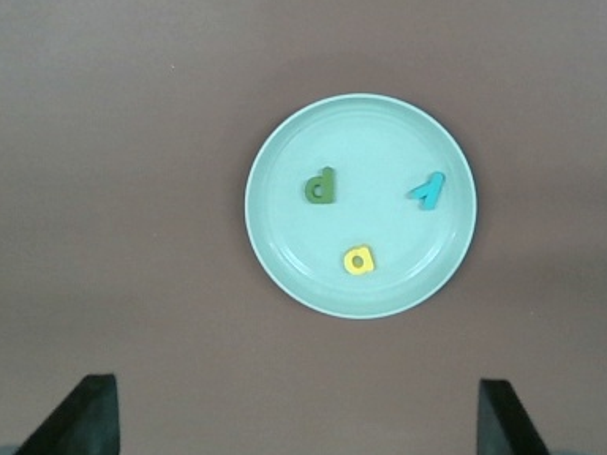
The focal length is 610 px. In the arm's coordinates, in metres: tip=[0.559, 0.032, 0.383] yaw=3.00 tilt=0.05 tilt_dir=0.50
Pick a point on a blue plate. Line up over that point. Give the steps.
Blue plate: pixel (359, 191)
Going straight down, the gripper lands at: (343, 175)
Offset right in the picture: about 0.014 m
Offset up in the picture: about -0.015 m
Picture right, in the arm's axes = (cos(yaw), sin(yaw)) = (cos(3.00), sin(3.00)) = (-0.990, 0.141)
Picture up, in the arm's axes = (-sin(yaw), cos(yaw)) = (-0.141, -0.990)
Move = offset right * picture right + offset up * picture up = 0.014 * (-0.990, 0.141) + (-0.015) * (-0.141, -0.990) = (-0.012, 0.017) m
Goal = tip + move = (0.559, 0.032) + (-0.012, 0.017) = (0.547, 0.049) m
Length of the move = sqrt((-0.012)^2 + 0.017^2) = 0.021 m
Lined up to begin with (within 0.02 m)? 0.021 >= 0.02, so no
